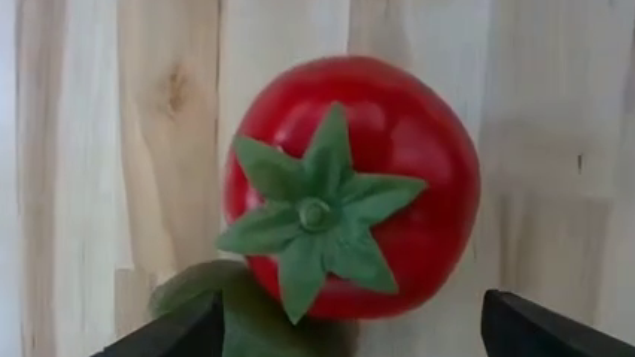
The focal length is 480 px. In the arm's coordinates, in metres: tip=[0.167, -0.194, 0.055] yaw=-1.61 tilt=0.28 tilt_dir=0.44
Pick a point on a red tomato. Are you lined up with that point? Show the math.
Red tomato: pixel (352, 193)
Where the gripper would land: (357, 301)
Gap right in the picture ≈ -0.001 m
Gap up in the picture ≈ 0.026 m
Picture right, in the arm's axes = (cos(yaw), sin(yaw)) = (cos(-1.61), sin(-1.61)) = (-0.039, -0.999)
Picture up, in the arm's axes = (-sin(yaw), cos(yaw)) = (0.999, -0.039)
Move = gap right × picture right + gap up × picture up = -0.001 × (-0.039, -0.999) + 0.026 × (0.999, -0.039) = (0.026, 0.000) m
New position = tip + move = (0.167, -0.194) + (0.026, 0.000) = (0.193, -0.194) m
Distance to move = √(0.026² + 0.000²) = 0.026 m
Lined up (within 0.02 m)? 0.026 ≥ 0.02, so no
